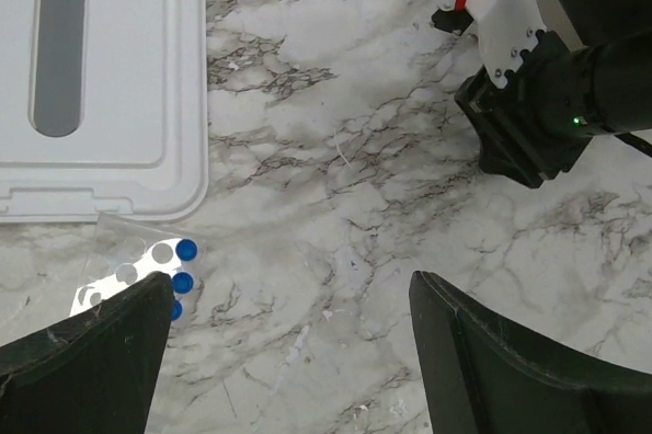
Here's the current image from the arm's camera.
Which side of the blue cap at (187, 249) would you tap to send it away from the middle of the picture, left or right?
Right
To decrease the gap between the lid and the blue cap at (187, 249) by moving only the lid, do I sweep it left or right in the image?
Right
